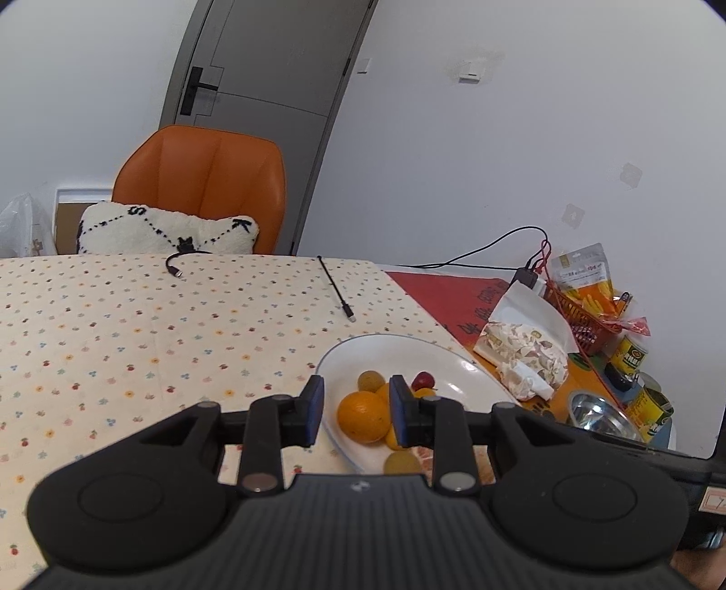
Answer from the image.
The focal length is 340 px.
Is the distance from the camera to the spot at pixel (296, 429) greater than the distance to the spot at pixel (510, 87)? No.
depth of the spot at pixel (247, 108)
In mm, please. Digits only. 1361
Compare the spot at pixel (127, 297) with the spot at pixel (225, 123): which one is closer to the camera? spot at pixel (127, 297)
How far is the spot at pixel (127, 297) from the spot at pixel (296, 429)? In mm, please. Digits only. 336
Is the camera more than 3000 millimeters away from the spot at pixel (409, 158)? No.
